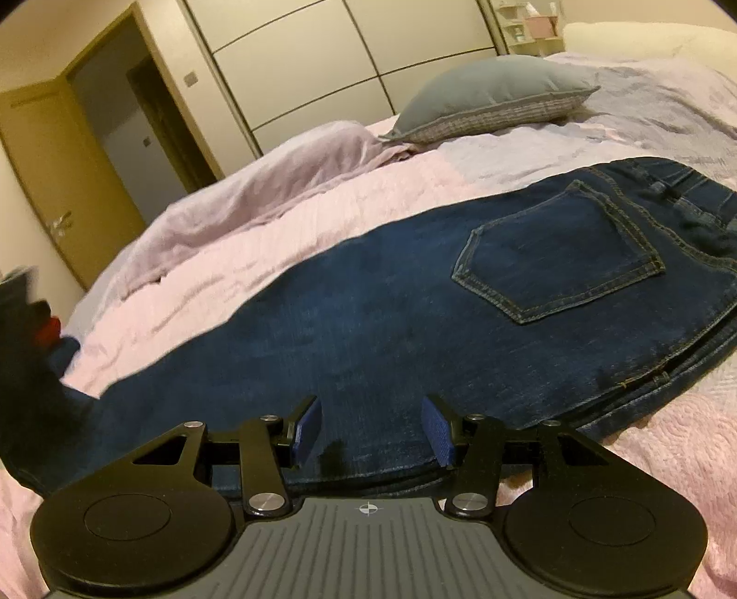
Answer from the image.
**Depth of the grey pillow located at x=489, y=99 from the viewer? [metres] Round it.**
Approximately 0.48 m.

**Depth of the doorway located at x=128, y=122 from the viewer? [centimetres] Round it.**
Approximately 178 cm.

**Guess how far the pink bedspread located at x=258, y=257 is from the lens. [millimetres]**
Approximately 514 mm.

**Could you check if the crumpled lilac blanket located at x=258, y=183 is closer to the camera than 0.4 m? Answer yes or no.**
No.

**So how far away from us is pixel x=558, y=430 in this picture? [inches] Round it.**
Approximately 3 in.

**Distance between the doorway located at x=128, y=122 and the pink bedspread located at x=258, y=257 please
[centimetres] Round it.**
Approximately 234 cm.

